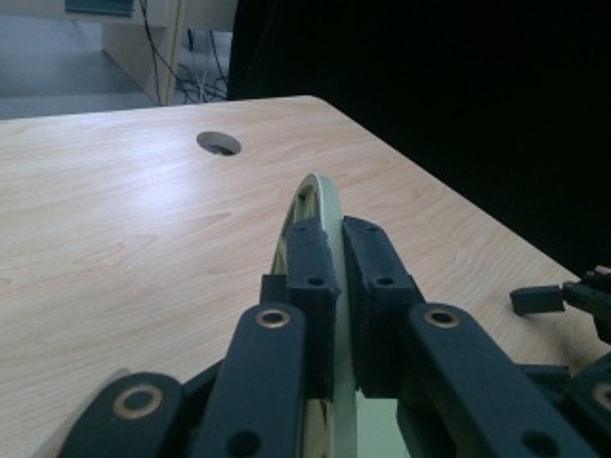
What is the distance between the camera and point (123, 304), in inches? 10.2 in
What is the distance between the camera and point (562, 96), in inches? 32.2 in
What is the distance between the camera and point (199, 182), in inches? 15.2 in
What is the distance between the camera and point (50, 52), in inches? 66.3 in
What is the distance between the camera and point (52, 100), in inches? 56.0 in
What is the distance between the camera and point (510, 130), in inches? 35.3 in
